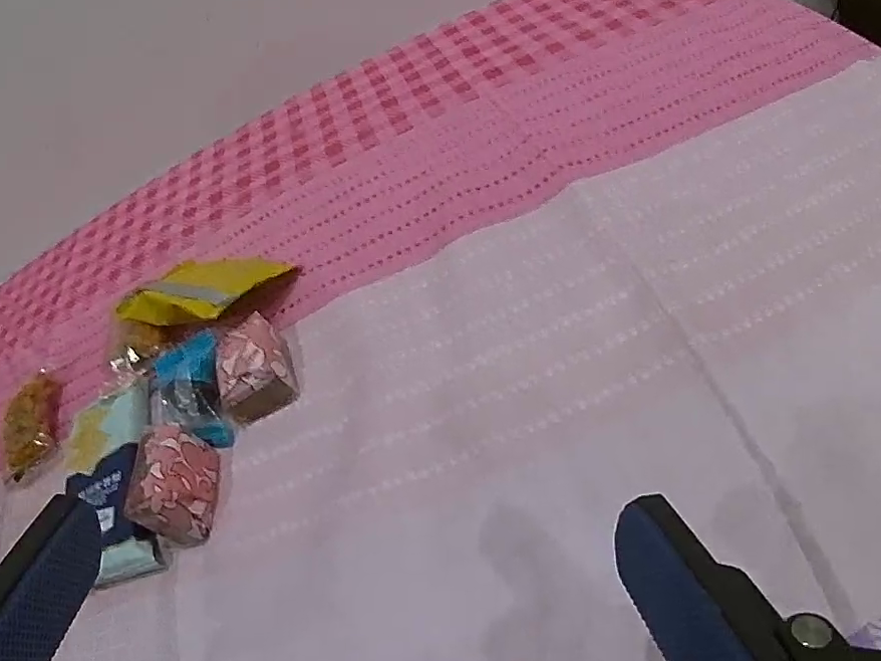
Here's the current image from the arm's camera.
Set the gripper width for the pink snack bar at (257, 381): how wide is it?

3.8 centimeters

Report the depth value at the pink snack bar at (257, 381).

28.7 centimeters

